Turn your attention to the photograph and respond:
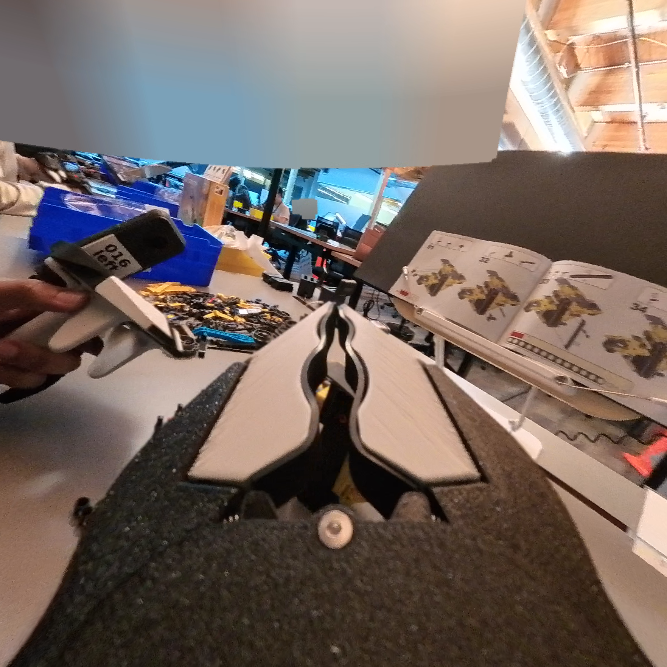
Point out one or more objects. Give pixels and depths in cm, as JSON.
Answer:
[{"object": "open instruction booklet", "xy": [548, 318], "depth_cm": 34.7}]

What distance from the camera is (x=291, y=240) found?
3194 millimetres

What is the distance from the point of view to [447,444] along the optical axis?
7.0 cm

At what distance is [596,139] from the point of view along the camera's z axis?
3936mm

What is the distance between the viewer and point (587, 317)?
12.87 inches

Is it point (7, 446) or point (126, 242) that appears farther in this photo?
point (126, 242)

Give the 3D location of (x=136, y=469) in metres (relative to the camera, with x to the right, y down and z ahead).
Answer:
(-0.042, 0.029, 0.067)

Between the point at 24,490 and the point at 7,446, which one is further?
the point at 7,446

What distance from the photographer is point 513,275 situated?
38.8 centimetres

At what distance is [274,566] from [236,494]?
0.018 metres

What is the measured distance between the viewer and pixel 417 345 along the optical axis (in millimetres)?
2966

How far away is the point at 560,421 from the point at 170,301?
10.851 feet

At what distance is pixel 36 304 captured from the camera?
0.695 feet

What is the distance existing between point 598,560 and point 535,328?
0.778 ft

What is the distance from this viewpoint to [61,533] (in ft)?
0.600

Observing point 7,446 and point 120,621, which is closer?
point 120,621

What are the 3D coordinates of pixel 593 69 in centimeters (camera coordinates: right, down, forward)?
(283.1, -288.2, 323.9)

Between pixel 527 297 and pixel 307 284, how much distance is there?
59.1 cm
